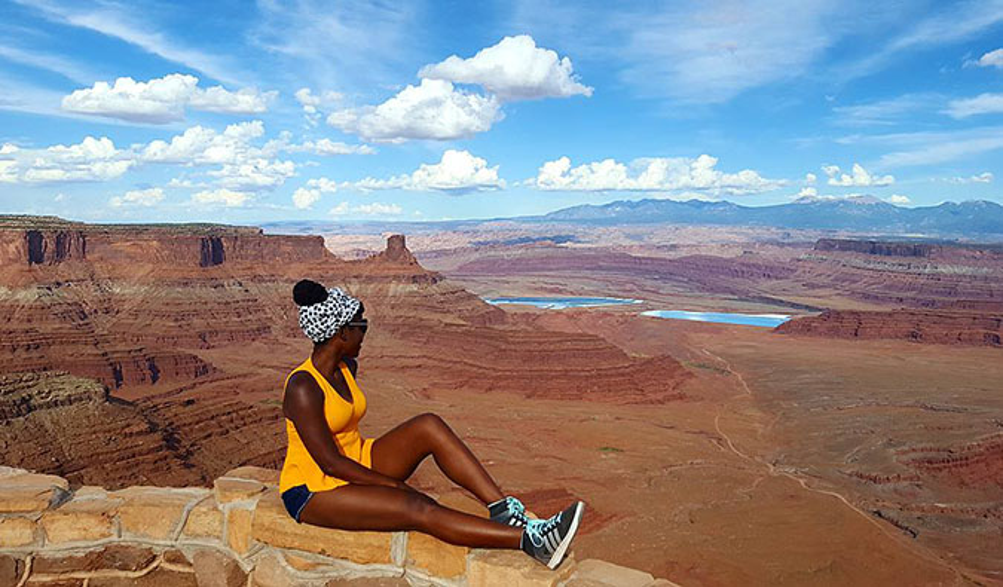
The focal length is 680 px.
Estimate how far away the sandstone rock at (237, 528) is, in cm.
481.2
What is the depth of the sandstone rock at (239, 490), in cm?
497.3
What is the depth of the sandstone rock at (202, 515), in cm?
494.1
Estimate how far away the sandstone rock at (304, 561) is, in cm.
454.3
